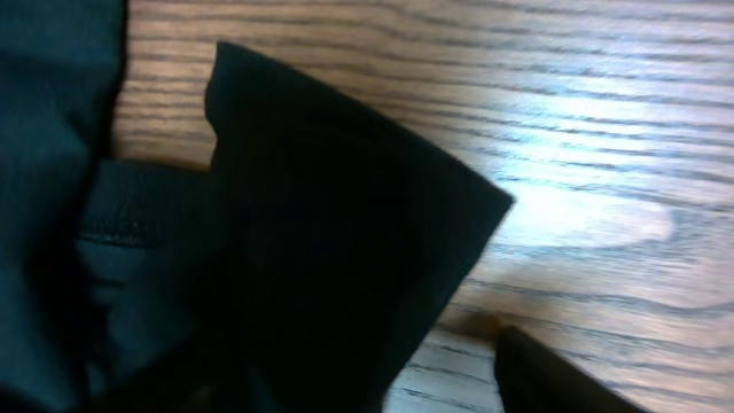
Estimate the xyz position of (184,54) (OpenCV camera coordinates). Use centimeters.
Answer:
(-5.3, -4.4, 10.7)

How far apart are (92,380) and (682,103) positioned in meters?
0.17

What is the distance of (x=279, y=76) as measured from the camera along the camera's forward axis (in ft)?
0.32

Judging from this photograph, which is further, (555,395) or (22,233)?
(22,233)

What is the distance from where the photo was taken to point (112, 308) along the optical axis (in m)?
0.10

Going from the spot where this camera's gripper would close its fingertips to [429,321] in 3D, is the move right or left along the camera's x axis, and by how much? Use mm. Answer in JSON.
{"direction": "right", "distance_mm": 17}

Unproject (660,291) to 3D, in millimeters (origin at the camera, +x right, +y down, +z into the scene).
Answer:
(74, 21, 93)

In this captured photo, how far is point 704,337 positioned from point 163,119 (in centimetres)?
15.8

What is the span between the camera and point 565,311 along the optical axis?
0.10 metres

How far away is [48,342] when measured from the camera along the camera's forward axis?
4.11 inches

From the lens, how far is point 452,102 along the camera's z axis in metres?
0.10

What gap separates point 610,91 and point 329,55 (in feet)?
0.23

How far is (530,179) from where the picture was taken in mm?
95

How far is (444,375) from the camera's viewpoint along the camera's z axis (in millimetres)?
106

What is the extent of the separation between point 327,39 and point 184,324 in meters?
0.09

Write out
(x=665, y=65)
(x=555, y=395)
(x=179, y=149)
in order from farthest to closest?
1. (x=179, y=149)
2. (x=665, y=65)
3. (x=555, y=395)

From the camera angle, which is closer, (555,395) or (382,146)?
(555,395)

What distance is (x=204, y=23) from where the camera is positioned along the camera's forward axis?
0.344ft

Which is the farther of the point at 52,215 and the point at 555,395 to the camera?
the point at 52,215

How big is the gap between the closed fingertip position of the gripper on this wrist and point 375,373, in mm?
11

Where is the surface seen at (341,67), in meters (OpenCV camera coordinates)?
(-0.007, -0.038, 0.100)

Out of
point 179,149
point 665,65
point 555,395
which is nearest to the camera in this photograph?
point 555,395

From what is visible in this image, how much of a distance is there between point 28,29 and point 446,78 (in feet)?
0.38

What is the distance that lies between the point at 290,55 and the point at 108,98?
0.186 ft

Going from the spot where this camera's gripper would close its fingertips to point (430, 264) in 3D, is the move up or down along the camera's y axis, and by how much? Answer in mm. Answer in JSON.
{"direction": "up", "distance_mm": 19}

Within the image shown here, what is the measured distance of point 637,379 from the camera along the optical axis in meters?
0.10

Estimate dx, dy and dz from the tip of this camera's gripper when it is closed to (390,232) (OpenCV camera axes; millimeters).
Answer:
(7, -27, 0)
